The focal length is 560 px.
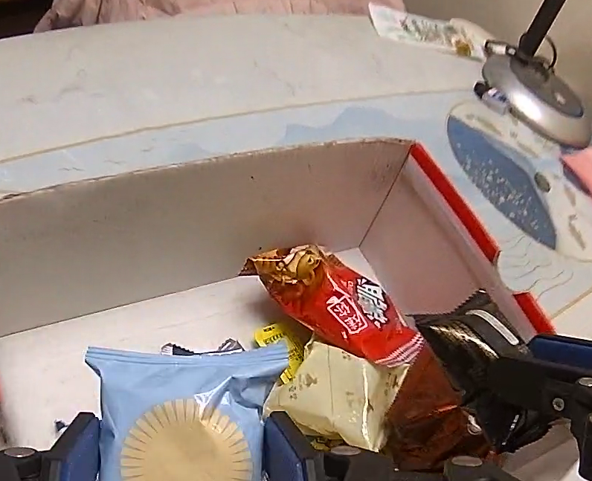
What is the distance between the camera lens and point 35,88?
0.445 m

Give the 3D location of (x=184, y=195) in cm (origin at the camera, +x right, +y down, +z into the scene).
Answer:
(-5.8, -2.4, 28.9)

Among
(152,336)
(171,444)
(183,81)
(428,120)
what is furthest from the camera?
(428,120)

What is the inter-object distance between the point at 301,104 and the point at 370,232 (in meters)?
0.180

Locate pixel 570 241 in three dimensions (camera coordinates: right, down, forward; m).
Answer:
(0.289, -0.004, 0.535)

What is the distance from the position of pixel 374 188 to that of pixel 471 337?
0.542 feet

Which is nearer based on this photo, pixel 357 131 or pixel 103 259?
pixel 103 259

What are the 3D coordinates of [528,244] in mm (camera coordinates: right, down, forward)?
(225, 0, 504)

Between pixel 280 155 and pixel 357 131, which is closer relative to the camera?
pixel 280 155

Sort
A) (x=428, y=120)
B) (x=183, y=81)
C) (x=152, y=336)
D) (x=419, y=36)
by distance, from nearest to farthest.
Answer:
(x=152, y=336), (x=183, y=81), (x=428, y=120), (x=419, y=36)

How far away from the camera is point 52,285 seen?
0.282 meters

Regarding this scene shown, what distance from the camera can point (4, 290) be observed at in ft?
0.865

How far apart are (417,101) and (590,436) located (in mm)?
511

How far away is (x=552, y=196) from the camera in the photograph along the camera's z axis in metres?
0.576

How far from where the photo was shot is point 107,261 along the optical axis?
0.293 meters

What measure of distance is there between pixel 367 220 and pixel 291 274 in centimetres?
10.3

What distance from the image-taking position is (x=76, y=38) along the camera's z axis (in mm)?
512

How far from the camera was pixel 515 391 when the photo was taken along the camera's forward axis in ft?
0.663

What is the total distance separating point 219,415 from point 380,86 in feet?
1.721

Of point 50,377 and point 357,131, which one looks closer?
point 50,377

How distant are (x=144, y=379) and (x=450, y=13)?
1.016 meters

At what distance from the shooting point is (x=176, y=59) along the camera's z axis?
52.7 cm

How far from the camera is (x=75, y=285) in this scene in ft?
0.964
